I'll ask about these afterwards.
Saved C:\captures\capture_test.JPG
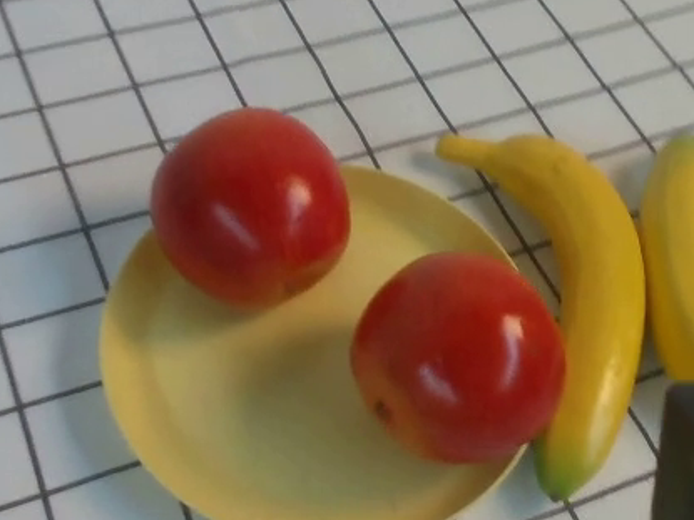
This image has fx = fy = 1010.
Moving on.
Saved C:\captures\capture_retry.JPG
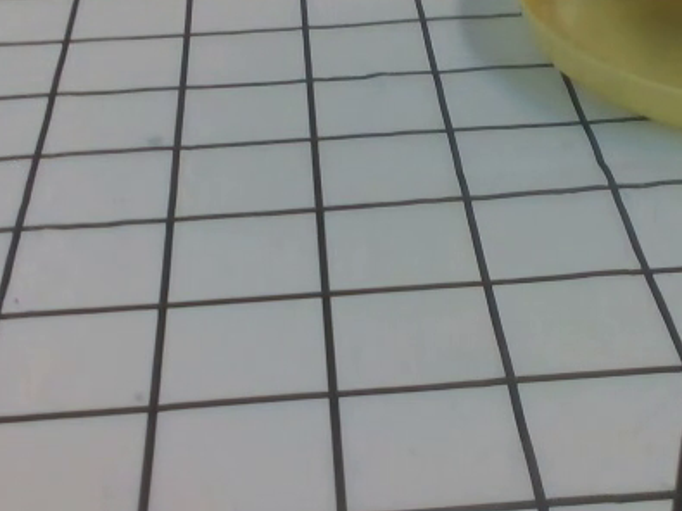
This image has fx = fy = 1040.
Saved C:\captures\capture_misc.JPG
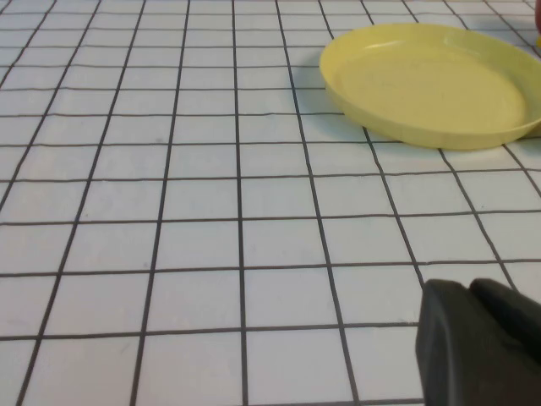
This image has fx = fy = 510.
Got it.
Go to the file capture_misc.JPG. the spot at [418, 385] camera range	23.7 cm
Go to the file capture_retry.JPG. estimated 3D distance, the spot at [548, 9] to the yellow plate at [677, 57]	5.6 cm
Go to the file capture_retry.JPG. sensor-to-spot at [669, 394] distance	28.3 cm
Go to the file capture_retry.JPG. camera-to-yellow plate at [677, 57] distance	40.4 cm
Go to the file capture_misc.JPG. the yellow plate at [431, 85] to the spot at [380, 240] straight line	19.7 cm
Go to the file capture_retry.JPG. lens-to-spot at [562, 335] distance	30.0 cm
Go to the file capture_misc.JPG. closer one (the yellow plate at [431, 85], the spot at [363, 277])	the spot at [363, 277]
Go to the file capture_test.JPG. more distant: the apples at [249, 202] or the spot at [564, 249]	the spot at [564, 249]
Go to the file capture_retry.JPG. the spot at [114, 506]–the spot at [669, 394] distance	15.0 cm
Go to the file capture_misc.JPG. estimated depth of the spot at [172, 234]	30.7 cm
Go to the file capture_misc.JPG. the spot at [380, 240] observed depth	30.7 cm
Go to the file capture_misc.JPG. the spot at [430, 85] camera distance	44.0 cm
